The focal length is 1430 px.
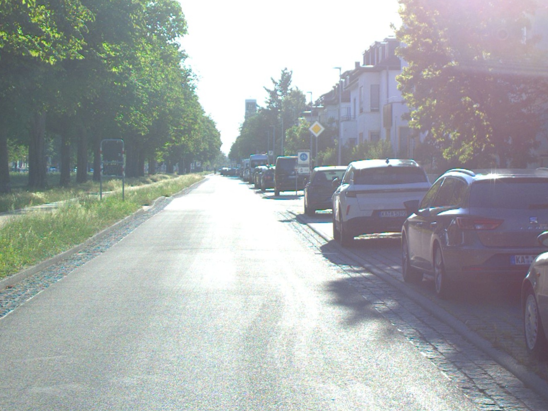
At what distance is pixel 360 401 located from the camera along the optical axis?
9092 millimetres

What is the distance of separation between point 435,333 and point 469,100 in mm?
27436

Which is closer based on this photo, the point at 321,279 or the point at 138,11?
the point at 321,279

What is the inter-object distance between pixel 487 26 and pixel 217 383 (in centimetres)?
3102

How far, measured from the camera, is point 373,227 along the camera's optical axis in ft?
86.8

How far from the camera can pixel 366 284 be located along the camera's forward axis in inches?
705

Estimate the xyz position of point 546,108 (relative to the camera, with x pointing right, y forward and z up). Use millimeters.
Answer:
(6700, 35356, 2364)

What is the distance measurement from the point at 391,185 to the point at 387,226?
30.2 inches

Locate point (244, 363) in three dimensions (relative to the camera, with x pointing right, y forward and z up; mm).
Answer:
(-216, 10620, -1166)

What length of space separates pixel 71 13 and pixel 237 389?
26773 millimetres

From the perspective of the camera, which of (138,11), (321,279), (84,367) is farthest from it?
(138,11)

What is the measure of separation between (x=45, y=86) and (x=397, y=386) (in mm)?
49660

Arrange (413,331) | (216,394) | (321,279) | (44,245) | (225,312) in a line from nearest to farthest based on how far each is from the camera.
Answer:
(216,394), (413,331), (225,312), (321,279), (44,245)

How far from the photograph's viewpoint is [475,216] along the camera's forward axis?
1508cm

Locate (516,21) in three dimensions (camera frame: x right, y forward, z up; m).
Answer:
(6.90, 40.80, 5.18)

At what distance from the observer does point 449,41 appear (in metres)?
40.7

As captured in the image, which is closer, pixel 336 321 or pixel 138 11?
pixel 336 321

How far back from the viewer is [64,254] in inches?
898

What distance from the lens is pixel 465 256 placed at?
49.6ft

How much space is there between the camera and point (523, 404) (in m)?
9.26

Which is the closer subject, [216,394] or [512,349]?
[216,394]

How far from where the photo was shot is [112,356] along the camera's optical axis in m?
11.0

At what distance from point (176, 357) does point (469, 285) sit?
215 inches
